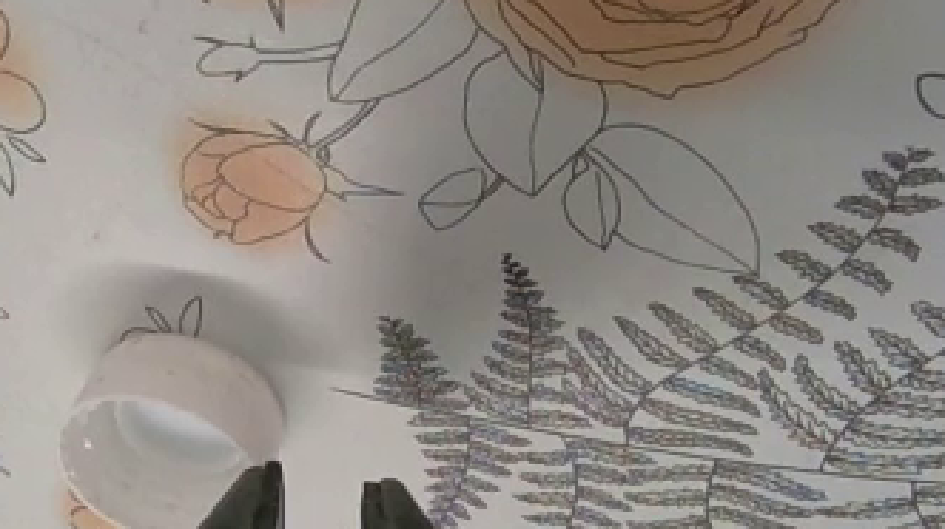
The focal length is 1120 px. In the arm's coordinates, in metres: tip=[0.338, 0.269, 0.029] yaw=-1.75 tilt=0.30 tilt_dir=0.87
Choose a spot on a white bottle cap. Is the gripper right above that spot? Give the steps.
White bottle cap: at (172, 419)
Spot straight below the gripper: (350, 412)
Gap right in the picture ≈ -0.028 m
Gap up in the picture ≈ -0.007 m
Picture right, in the arm's axes = (cos(yaw), sin(yaw)) = (cos(-1.75), sin(-1.75)) = (-0.178, -0.984)
Picture up, in the arm's axes = (-sin(yaw), cos(yaw)) = (0.984, -0.178)
Move = gap right × picture right + gap up × picture up = -0.028 × (-0.178, -0.984) + (-0.007) × (0.984, -0.178) = (-0.002, 0.029) m
New position = tip + move = (0.338, 0.269) + (-0.002, 0.029) = (0.336, 0.298) m
Distance to move = √((-0.002)² + 0.029²) = 0.029 m
Lined up (within 0.02 m)? 0.029 ≥ 0.02, so no
